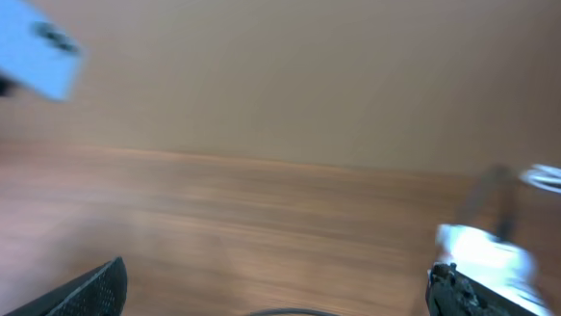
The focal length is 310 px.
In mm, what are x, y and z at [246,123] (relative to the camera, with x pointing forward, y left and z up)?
(649, 70, 71)

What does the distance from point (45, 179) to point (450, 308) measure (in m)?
0.705

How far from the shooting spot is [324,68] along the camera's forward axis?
57.3 centimetres

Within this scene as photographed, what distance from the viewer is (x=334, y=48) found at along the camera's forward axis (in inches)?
21.90

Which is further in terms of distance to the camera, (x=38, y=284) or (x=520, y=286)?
(x=38, y=284)

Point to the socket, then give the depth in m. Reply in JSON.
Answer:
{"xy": [483, 255], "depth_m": 0.307}

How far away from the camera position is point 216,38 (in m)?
0.591

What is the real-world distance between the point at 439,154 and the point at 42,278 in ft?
2.102

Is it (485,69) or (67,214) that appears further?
(485,69)

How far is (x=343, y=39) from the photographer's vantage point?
0.547 m

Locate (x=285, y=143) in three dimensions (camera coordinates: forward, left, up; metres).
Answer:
(0.649, -0.010, 0.031)

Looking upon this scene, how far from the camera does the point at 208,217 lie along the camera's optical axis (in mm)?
469

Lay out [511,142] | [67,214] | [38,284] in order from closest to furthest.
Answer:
[38,284]
[67,214]
[511,142]

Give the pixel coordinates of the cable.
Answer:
[309, 311]

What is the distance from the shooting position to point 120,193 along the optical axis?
0.537 meters

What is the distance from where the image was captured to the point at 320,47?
56.0cm

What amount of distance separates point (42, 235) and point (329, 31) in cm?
54.4

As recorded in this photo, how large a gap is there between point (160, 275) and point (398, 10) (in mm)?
526

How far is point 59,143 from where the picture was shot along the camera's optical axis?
0.773 metres
